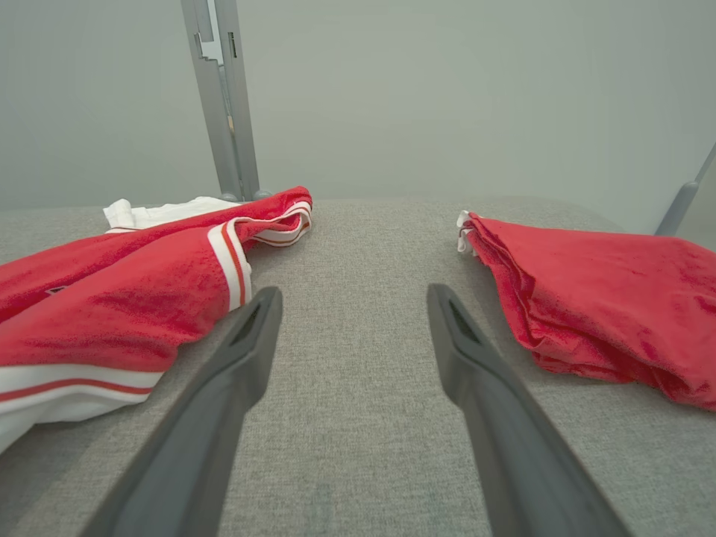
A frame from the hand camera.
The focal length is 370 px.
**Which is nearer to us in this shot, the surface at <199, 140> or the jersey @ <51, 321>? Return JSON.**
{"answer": "jersey @ <51, 321>"}

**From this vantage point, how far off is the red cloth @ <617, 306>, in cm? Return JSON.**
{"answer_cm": 20.3}

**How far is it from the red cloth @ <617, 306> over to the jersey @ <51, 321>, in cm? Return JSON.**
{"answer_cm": 27.5}

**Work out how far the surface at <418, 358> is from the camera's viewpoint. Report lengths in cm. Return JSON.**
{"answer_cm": 22.1}

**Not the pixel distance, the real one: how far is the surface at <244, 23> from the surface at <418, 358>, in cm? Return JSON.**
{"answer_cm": 57.9}

